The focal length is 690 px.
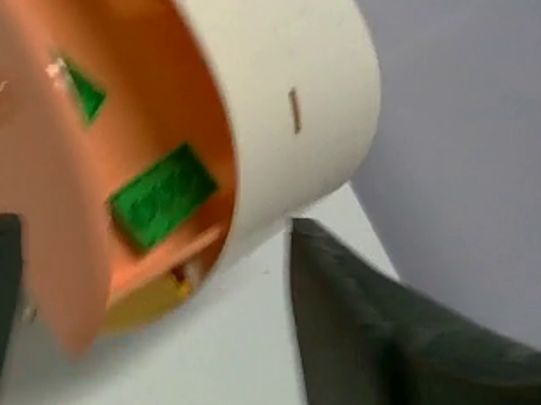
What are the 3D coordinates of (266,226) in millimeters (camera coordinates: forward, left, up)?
(360, 3, -12)

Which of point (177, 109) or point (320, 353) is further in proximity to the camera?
point (177, 109)

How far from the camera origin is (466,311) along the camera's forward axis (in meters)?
0.825

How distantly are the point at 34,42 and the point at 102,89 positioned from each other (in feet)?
0.319

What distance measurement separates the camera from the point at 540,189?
29.31 inches

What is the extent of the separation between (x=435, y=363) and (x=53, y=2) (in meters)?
0.318

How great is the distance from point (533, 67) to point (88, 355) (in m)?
0.518

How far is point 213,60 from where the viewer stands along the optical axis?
0.975ft

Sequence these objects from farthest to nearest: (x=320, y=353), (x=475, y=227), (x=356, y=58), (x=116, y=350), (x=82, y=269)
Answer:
1. (x=475, y=227)
2. (x=116, y=350)
3. (x=356, y=58)
4. (x=82, y=269)
5. (x=320, y=353)

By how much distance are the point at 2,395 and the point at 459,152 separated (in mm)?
547

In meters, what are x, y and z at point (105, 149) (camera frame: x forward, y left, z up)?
(0.329, 0.081, 0.026)

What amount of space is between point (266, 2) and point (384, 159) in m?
0.509

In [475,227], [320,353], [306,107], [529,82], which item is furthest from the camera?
[475,227]

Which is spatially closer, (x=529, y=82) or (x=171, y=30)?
(x=171, y=30)

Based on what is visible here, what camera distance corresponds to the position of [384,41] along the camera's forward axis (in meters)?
0.797

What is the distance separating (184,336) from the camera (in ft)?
1.804

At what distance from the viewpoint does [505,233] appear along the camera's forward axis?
2.549 feet

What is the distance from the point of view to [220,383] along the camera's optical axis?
0.559 m

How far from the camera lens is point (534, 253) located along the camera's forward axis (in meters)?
0.766

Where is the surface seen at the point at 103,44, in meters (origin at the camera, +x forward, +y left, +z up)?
(0.349, 0.088, 0.083)

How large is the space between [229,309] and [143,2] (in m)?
0.306

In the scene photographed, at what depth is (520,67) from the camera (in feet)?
2.374
